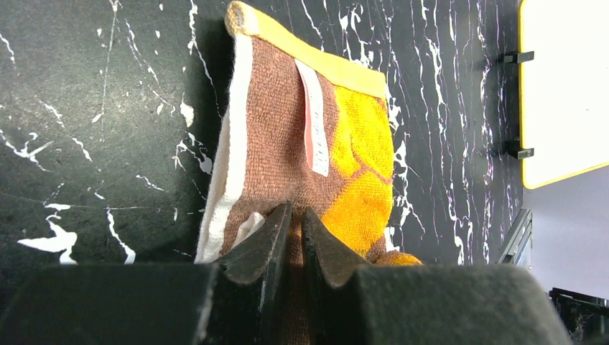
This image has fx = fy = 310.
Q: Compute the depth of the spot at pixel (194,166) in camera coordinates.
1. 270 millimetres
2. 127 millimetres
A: 2
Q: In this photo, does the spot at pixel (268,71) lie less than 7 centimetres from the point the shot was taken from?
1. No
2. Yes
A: 1
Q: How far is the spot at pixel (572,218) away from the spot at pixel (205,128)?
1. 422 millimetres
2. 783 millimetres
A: 2
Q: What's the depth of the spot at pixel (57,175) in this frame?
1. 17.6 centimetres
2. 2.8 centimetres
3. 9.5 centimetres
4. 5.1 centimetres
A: 3
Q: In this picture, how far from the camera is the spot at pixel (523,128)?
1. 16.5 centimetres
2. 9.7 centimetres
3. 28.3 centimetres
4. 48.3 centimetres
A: 4
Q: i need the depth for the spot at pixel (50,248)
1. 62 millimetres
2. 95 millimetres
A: 2
